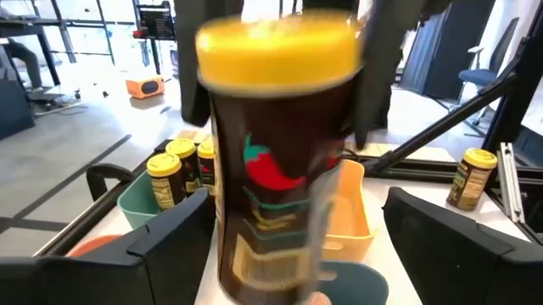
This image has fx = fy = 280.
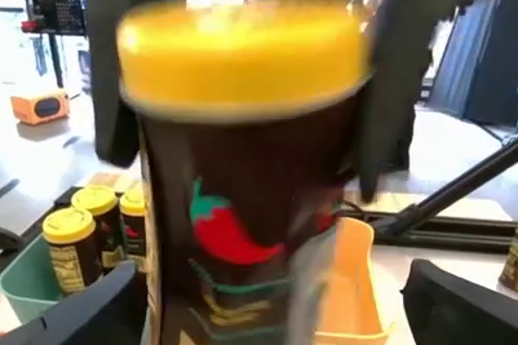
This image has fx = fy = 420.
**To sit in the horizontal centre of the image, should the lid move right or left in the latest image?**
right

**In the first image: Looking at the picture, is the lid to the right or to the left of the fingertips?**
left

